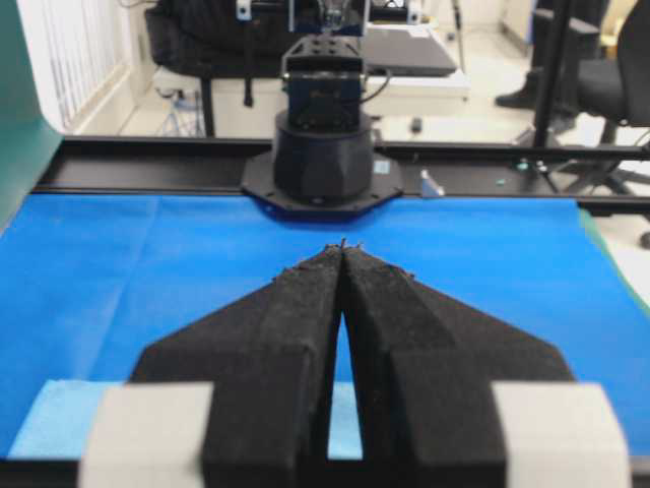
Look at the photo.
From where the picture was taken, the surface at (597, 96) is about 82.1 inches away.
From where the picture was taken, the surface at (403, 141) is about 37.9 inches away.
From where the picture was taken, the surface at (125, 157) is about 36.6 inches away.
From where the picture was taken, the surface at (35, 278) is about 26.4 inches away.
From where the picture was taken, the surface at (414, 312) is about 3.9 inches away.
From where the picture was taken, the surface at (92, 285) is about 26.1 inches away.
